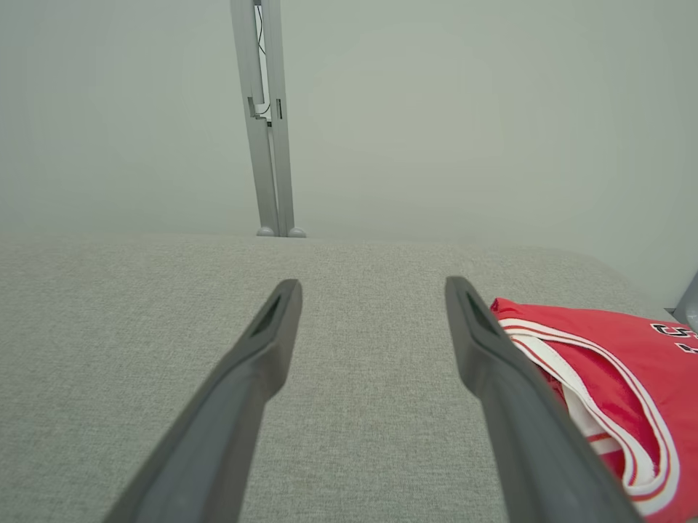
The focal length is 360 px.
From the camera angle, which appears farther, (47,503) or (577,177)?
(577,177)

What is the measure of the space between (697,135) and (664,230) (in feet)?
0.661

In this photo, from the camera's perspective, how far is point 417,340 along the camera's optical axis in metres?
0.309

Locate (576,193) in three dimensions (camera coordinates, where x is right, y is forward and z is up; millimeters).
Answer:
(462, 710, 139)

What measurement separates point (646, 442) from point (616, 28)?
2.197 feet

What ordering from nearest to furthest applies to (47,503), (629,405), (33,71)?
1. (47,503)
2. (629,405)
3. (33,71)

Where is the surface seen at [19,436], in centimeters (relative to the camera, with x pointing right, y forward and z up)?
(-21.4, 22.8, -11.4)

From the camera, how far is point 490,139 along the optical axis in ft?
2.193

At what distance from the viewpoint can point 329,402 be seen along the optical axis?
0.838 feet

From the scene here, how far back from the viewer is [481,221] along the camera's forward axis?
2.477 feet

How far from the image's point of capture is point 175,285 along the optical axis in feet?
1.209

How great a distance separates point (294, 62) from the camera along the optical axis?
623mm

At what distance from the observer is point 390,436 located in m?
0.236

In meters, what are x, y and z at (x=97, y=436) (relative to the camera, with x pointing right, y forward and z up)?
(-0.163, 0.231, -0.113)

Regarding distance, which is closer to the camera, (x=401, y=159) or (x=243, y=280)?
(x=243, y=280)

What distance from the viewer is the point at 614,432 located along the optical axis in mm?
196

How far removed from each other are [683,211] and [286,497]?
0.928m

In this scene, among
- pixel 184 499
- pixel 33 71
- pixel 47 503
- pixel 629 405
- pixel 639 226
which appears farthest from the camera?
pixel 639 226

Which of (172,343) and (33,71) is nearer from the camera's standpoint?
(172,343)

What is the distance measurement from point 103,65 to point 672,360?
89.9cm

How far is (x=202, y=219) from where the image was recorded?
79.3cm

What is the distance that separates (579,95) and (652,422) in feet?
2.010

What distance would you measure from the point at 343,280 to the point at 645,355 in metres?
0.267
